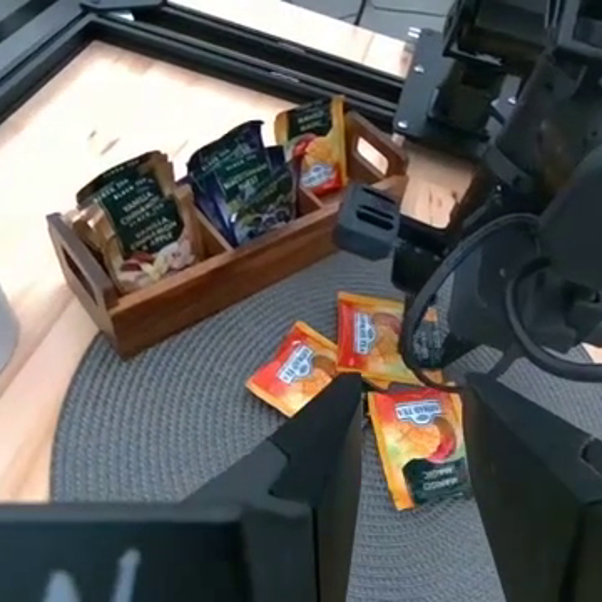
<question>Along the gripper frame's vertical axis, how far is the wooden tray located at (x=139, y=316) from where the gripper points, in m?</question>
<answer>0.058 metres down</answer>
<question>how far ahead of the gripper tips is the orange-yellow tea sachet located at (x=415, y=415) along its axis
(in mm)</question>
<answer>210 millimetres</answer>
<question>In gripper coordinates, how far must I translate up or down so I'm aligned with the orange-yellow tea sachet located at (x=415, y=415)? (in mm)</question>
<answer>132 millimetres down</answer>
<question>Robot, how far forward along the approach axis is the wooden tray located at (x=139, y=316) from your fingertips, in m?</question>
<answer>0.196 metres</answer>
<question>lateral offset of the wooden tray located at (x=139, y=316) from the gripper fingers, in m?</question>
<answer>0.142 metres left</answer>
